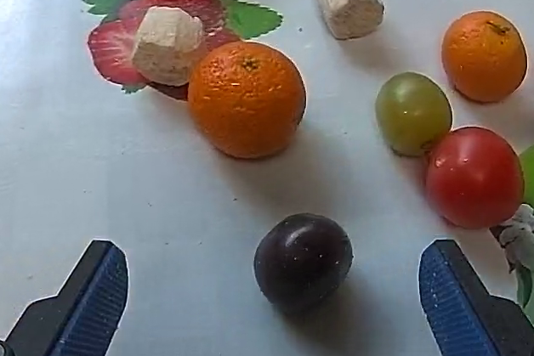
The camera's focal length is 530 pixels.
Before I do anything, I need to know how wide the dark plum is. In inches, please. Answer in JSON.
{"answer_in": 1.1}
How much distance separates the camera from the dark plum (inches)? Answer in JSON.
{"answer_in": 5.1}
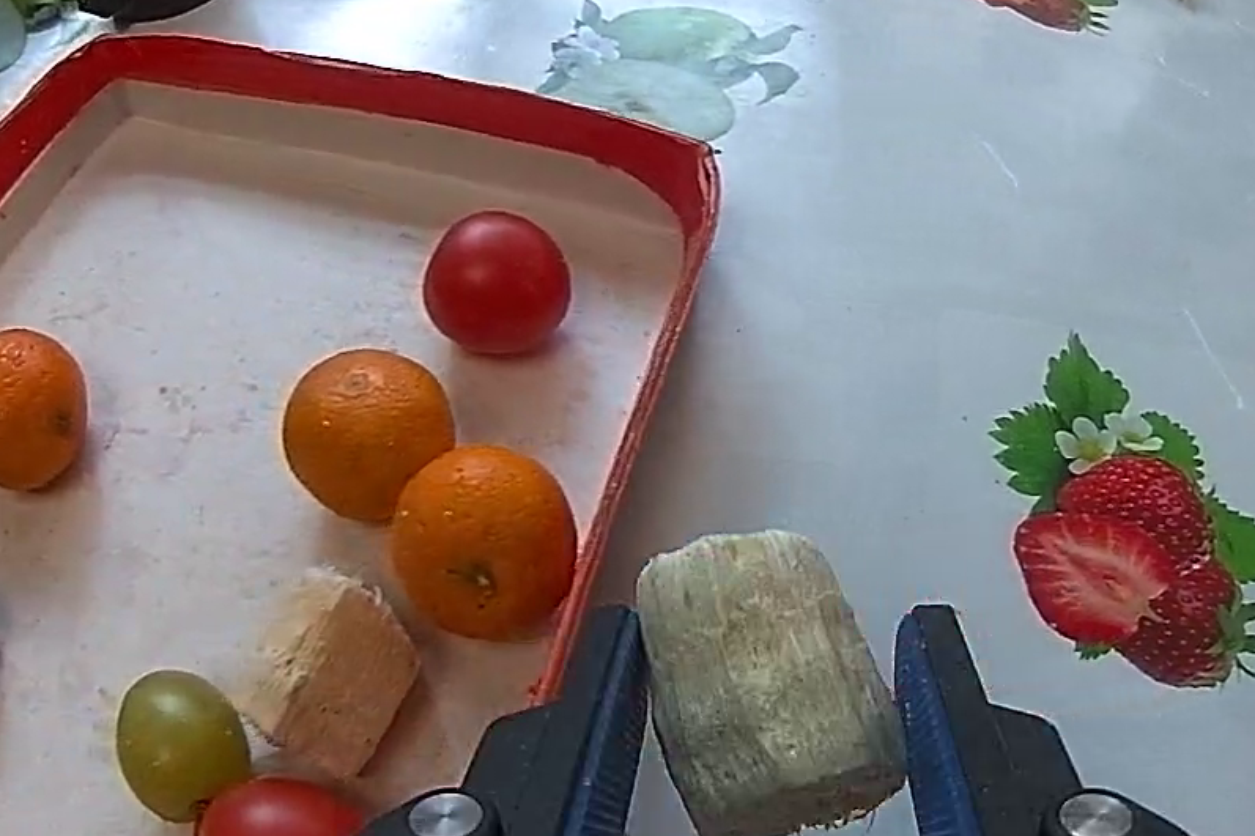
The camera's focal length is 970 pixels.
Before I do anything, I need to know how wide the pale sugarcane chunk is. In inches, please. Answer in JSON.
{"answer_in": 1.1}
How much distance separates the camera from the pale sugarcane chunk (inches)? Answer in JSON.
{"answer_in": 4.2}
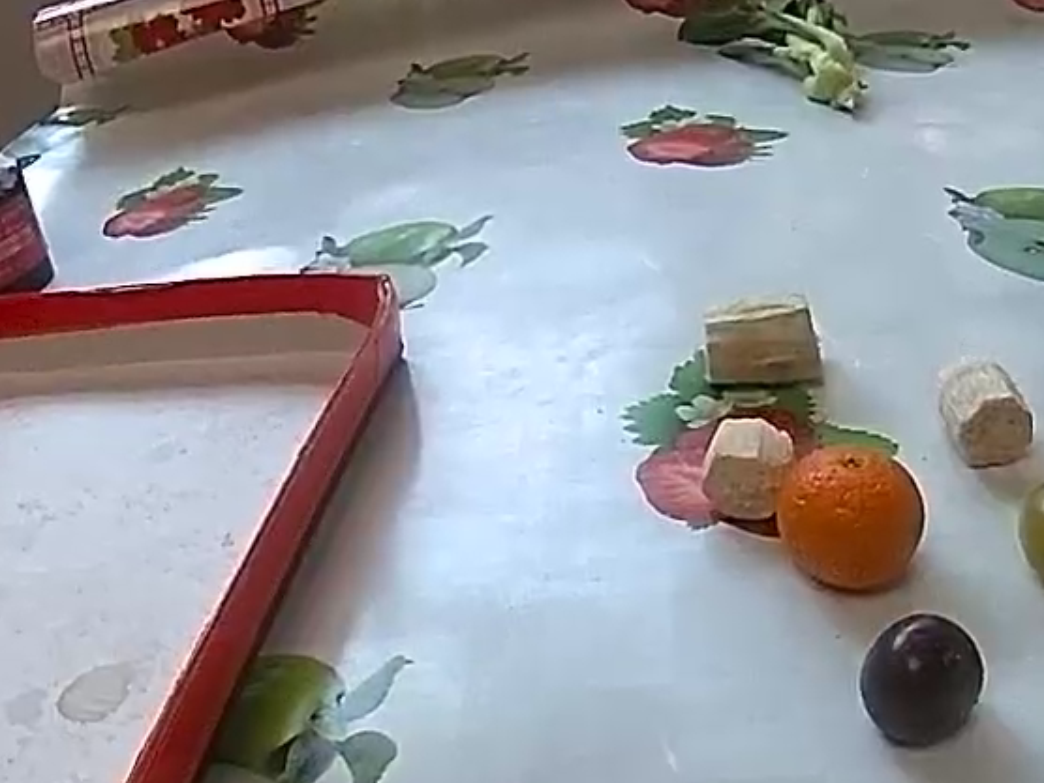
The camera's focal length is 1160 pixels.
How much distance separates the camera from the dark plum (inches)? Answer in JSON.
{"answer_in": 9.4}
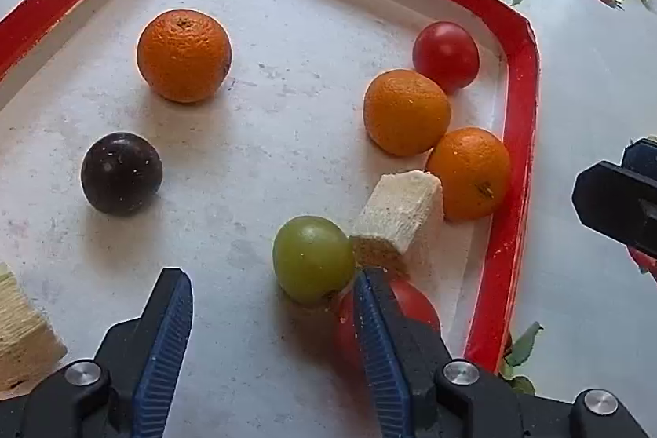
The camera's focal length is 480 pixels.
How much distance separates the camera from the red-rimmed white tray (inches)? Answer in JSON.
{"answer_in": 7.4}
